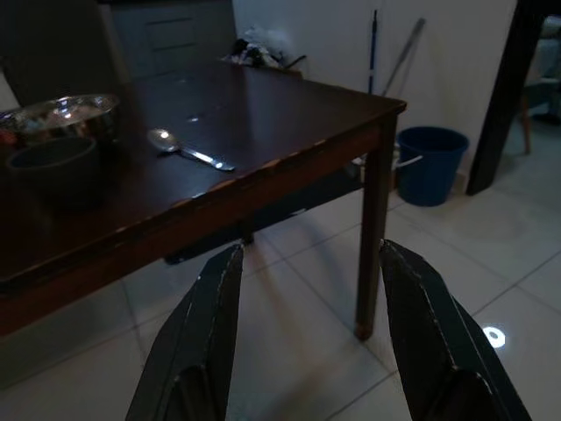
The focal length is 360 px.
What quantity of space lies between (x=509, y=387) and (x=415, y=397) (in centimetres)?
2.2

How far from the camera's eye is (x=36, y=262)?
363 mm

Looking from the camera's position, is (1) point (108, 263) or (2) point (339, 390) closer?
(1) point (108, 263)

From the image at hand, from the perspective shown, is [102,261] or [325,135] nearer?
[102,261]

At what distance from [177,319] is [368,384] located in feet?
3.273

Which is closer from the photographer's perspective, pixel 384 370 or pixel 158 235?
pixel 158 235

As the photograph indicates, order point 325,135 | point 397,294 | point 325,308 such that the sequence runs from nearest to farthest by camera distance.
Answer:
point 397,294, point 325,135, point 325,308

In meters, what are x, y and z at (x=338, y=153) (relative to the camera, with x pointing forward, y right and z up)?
(0.577, 0.087, 0.092)

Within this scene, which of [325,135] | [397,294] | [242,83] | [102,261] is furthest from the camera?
[242,83]

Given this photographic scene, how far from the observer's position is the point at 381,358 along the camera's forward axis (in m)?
1.009

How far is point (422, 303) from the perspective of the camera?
0.080 m

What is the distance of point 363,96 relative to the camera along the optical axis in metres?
0.700

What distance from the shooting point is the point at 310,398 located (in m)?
0.922

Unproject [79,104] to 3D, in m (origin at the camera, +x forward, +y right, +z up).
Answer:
(0.610, -0.347, 0.182)

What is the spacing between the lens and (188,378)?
6.5 cm

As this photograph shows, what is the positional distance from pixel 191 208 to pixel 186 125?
272mm

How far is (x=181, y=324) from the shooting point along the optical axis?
0.078 meters

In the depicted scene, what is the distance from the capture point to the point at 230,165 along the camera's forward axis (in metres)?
0.497

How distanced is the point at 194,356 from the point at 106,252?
37.5cm

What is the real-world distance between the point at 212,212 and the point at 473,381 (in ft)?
1.379

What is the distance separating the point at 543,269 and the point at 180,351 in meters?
1.490

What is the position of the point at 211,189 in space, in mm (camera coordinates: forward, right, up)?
(452, -90, 27)

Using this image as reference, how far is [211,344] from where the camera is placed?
0.072 metres
